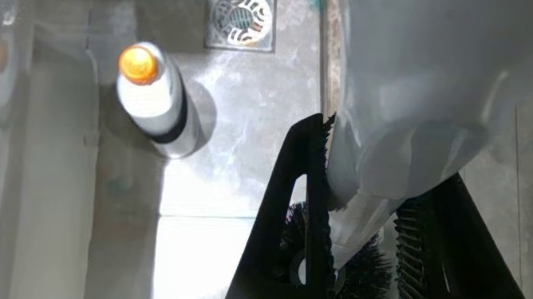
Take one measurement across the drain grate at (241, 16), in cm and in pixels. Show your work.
Actual span ≈ 9.7 cm
Opposite edges: (207, 14), (274, 18)
Span in the image = √((274 − 207)² + (18 − 14)²) = 67 px
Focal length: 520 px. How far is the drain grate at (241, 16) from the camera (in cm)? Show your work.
Distance from the camera = focal length × actual span / span in the image = 520 × 9.7 / 67 = 75.3 cm
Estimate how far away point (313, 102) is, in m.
0.752
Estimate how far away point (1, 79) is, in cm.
29.8
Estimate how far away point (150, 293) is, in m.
0.693
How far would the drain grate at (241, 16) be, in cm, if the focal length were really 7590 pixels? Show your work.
Distance from the camera = focal length × actual span / span in the image = 7590 × 9.7 / 67 = 1098.9 cm
